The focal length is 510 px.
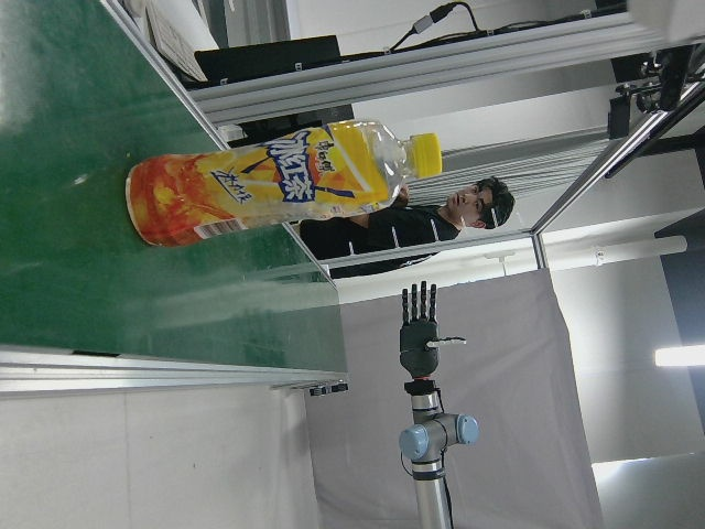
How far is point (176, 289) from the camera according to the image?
1.391 feet

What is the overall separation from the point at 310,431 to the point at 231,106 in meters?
1.310

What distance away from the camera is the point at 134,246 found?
36.4cm

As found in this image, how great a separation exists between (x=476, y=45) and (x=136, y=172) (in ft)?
1.763

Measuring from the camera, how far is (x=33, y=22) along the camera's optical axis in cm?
29.3

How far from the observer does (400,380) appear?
5.800ft

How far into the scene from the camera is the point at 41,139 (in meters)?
0.284

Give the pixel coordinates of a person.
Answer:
(441, 215)

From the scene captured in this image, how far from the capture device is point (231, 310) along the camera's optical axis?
57.1 cm

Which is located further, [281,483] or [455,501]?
[455,501]

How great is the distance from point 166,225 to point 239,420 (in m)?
0.741

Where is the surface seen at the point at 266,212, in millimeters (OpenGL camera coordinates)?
(-63, 37, -361)

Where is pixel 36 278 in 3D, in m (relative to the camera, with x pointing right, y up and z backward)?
(-0.167, -0.007, -0.267)

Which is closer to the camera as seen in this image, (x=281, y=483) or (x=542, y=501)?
(x=281, y=483)

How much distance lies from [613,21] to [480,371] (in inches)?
48.88

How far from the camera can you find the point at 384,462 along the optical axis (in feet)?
5.647

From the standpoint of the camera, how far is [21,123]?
0.886 ft
